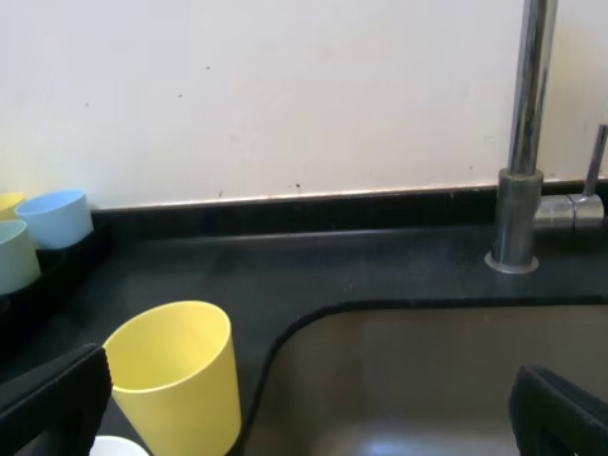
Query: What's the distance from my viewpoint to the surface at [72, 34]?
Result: 46.3 cm
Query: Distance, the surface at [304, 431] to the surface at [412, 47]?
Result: 38.8 cm
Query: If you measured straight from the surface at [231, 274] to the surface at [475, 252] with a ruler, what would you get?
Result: 25.9 cm
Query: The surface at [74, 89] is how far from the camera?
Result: 49.0 cm
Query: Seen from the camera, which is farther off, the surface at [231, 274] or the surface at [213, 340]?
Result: The surface at [231, 274]
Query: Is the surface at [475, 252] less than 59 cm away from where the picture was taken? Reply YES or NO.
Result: YES
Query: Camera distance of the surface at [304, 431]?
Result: 36.6 cm
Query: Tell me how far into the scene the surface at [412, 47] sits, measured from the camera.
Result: 42.6 cm
